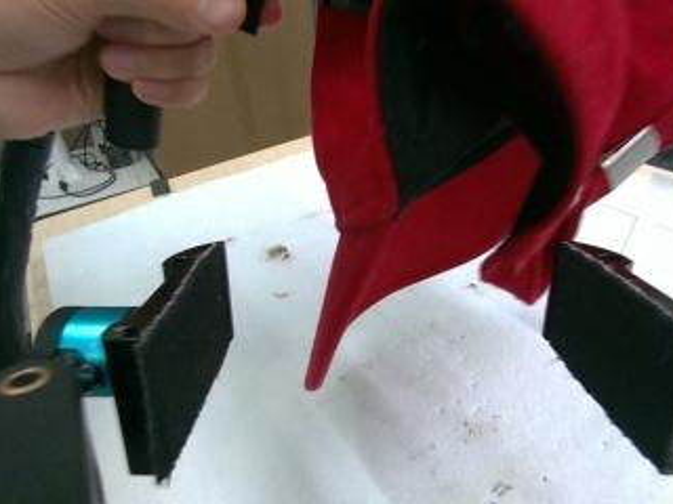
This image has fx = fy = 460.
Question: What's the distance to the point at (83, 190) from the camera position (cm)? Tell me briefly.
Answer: The camera is separated from the point at (83, 190) by 205.9 cm.

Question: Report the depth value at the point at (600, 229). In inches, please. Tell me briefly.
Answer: In camera coordinates, the point at (600, 229) has a depth of 14.5 in.

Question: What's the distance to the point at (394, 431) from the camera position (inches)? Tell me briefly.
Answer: From the viewpoint of this photo, the point at (394, 431) is 9.2 in away.

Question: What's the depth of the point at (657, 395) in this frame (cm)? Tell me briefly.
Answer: From where the picture was taken, the point at (657, 395) is about 7.2 cm away.

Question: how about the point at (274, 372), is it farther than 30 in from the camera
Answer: No.

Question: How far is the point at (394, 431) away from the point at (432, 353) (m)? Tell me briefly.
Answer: The estimated distance from the point at (432, 353) to the point at (394, 431) is 0.058 m.

